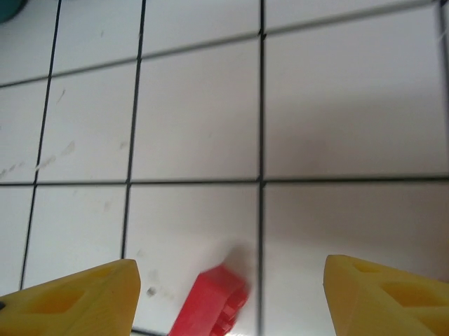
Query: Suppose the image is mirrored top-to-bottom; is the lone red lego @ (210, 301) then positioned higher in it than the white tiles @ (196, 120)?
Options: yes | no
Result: yes
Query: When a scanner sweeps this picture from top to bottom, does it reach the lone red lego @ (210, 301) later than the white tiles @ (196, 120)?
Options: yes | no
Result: yes
